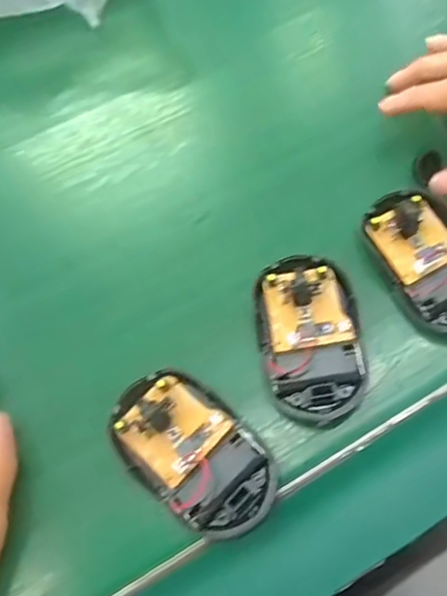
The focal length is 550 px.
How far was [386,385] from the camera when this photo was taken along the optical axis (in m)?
0.299

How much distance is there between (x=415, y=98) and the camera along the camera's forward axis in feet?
1.110

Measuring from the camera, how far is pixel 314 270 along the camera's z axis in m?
0.319

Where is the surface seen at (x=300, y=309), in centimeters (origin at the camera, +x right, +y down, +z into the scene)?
(4.6, 0.9, 31.4)

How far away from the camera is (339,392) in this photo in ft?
0.960

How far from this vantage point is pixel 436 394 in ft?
0.975

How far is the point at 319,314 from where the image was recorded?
1.026 feet

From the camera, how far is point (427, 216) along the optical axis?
1.078ft

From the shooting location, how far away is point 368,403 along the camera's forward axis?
296 mm

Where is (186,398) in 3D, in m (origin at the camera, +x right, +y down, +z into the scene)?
(-0.017, 0.057, 0.305)

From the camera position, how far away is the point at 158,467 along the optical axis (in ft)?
0.952

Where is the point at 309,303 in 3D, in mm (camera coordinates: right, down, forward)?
(52, 5, 315)
